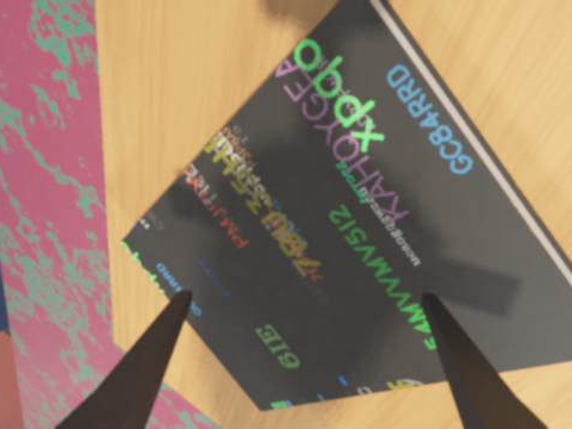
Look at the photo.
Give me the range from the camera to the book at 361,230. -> 15.5 centimeters
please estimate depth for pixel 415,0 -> 12.2 centimeters
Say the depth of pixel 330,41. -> 12.7 centimeters
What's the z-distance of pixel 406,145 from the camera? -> 13.0 centimeters
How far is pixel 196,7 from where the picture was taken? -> 16.5 centimeters
